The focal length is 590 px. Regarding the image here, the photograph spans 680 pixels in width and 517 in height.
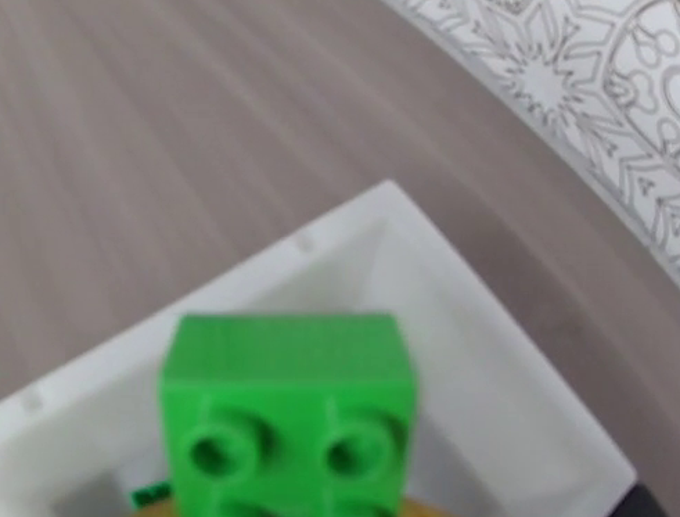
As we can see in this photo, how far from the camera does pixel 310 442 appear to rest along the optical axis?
68mm

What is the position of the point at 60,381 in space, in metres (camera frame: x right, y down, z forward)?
(-0.073, 0.033, 0.138)

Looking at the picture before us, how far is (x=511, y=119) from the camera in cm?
30.7

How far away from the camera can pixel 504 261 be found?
0.864 ft

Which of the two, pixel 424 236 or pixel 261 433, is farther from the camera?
pixel 424 236

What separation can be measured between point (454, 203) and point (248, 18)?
0.547ft

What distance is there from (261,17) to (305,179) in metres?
0.123

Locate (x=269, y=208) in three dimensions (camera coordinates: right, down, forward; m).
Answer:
(-0.032, -0.022, 0.262)

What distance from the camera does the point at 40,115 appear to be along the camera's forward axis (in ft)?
0.898

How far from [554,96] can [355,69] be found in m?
0.121

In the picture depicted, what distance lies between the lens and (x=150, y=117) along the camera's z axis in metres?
0.280

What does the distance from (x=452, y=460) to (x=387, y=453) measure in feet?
0.522

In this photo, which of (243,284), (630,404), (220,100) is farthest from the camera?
(220,100)

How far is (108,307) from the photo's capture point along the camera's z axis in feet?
0.754

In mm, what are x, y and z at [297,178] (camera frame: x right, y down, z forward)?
(-20, -38, 271)

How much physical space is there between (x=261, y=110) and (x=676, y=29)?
0.219 m

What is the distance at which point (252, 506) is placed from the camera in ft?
0.227

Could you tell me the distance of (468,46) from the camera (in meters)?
0.353

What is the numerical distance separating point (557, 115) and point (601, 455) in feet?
0.775

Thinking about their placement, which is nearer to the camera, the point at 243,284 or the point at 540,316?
the point at 243,284

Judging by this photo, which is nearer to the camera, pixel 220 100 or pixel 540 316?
pixel 540 316

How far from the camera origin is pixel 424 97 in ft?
1.006

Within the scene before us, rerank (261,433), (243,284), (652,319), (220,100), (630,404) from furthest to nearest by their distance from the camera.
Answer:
(220,100), (652,319), (630,404), (243,284), (261,433)
